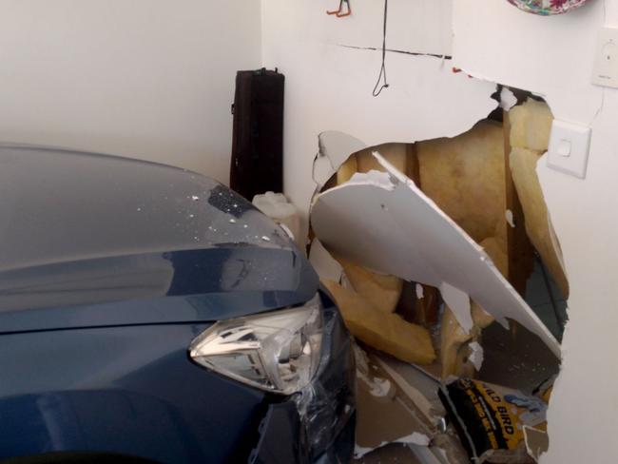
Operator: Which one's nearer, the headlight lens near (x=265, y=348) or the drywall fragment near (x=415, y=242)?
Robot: The headlight lens
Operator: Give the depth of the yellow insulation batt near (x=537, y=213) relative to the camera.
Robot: Approx. 2.33 m
